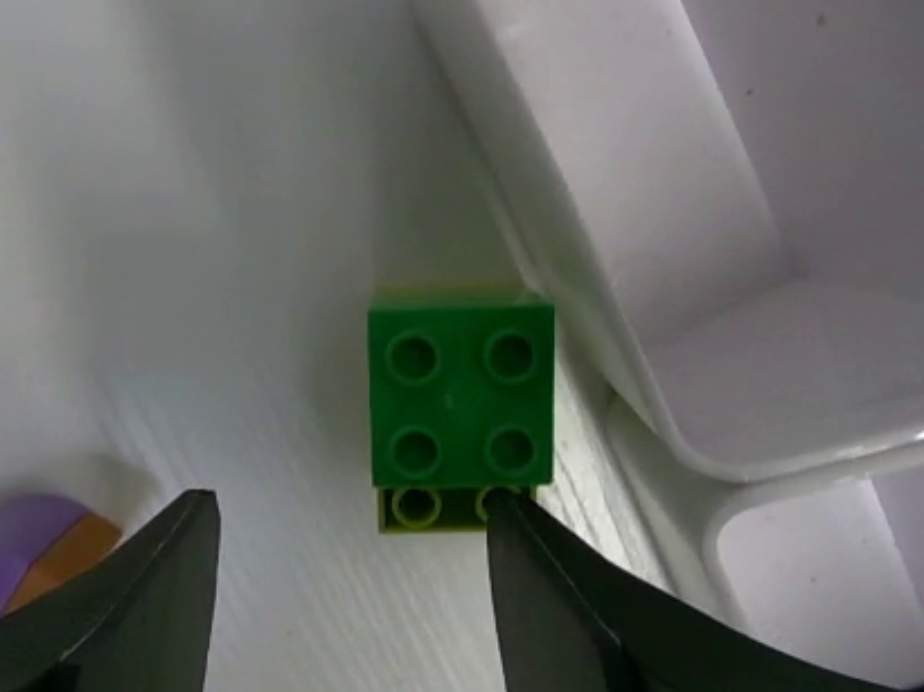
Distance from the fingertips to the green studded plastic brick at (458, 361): 31 mm.
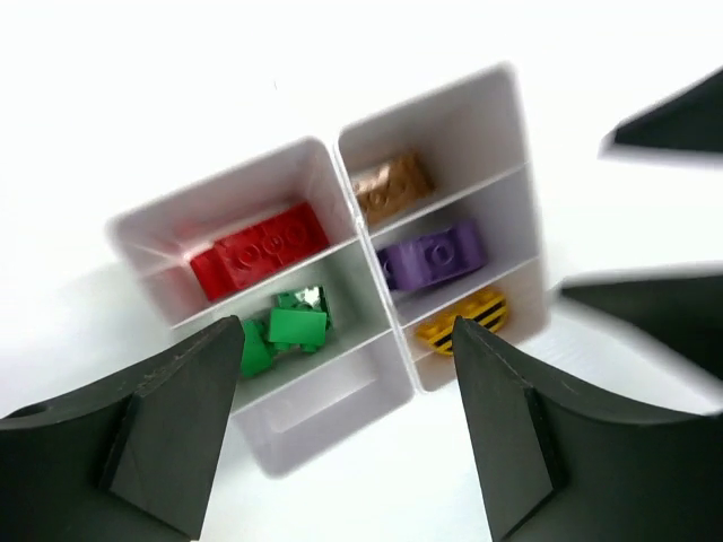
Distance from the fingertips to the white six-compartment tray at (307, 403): 179 mm.
